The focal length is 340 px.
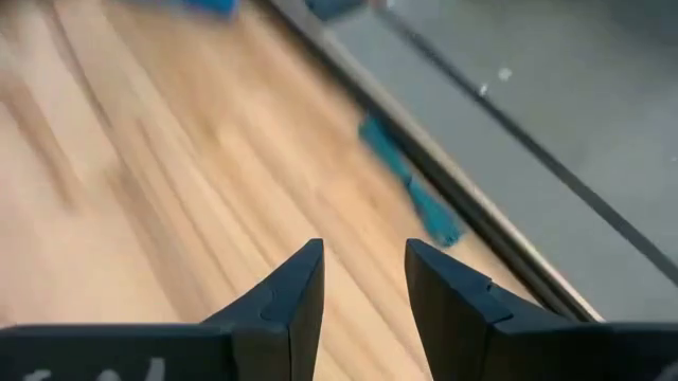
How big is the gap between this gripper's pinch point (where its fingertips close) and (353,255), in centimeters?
22.9

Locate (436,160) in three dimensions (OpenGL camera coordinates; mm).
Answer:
(109, 35, -372)

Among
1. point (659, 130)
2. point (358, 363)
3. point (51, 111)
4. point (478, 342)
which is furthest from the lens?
point (659, 130)

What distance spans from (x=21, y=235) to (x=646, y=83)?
210.3 centimetres

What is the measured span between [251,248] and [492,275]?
238 mm

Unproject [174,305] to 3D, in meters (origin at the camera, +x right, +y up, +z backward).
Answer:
(-0.141, -0.098, -0.298)

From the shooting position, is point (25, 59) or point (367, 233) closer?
point (367, 233)

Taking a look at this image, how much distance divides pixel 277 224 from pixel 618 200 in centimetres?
136.7

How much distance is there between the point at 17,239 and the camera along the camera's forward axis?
30.9 centimetres

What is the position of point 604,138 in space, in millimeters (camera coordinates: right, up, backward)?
(1045, 215, -1325)

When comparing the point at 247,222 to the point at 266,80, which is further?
the point at 266,80

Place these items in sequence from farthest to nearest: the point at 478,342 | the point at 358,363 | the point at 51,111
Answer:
the point at 51,111 > the point at 358,363 > the point at 478,342

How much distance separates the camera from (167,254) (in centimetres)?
31.6

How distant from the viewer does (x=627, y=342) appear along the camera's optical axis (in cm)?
3.6

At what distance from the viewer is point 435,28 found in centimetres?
150.6

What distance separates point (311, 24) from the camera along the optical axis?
0.458m

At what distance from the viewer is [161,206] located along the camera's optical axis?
0.336 metres

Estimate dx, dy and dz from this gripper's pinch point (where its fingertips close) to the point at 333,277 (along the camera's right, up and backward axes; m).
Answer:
(-0.013, -0.061, -0.213)

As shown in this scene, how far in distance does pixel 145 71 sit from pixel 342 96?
0.781 ft

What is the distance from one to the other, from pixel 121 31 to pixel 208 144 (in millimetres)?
211

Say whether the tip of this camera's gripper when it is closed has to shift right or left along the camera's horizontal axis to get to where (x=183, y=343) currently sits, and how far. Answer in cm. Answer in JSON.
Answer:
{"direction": "left", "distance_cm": 2.6}

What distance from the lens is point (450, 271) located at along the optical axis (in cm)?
8.1

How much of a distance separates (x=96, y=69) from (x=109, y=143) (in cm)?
11.1

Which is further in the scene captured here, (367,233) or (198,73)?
(198,73)

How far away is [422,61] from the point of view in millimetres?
1462

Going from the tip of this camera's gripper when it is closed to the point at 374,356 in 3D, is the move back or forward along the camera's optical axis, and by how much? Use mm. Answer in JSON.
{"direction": "forward", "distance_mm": 187}

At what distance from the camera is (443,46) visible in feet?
4.782
